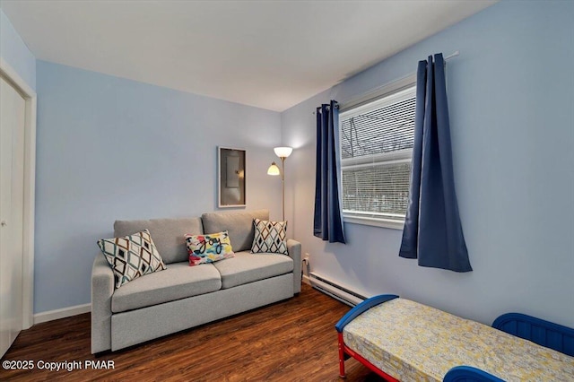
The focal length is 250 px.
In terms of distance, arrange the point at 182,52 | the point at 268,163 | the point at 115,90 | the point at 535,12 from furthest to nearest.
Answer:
the point at 268,163 → the point at 115,90 → the point at 182,52 → the point at 535,12

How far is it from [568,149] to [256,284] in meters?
2.53

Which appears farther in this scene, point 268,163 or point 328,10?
point 268,163

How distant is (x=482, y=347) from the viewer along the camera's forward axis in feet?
4.59

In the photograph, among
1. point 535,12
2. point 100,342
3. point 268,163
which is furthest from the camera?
point 268,163

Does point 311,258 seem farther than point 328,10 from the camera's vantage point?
Yes

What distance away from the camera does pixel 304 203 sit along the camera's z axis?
3.45 metres

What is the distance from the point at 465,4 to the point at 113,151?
3360 millimetres

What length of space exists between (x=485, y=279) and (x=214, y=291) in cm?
216

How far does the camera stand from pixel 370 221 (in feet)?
8.21

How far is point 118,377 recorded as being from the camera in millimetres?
1667

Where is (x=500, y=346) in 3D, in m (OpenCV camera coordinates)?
(1.20, 0.87, 1.40)

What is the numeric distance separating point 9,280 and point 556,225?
12.6 feet

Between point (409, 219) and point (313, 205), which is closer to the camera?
point (409, 219)

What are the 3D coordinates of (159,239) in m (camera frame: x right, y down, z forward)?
(-1.34, 0.51, 2.63)

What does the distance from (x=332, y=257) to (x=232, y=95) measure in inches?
94.9

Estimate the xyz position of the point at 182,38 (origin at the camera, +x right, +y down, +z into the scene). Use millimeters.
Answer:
(-851, -1245, 2037)

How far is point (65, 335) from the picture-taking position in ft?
7.09

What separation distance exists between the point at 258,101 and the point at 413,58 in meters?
1.99

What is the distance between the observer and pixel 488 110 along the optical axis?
173cm

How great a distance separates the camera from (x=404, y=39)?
6.84 ft

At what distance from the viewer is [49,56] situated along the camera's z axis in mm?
2346

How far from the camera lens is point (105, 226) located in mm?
2656
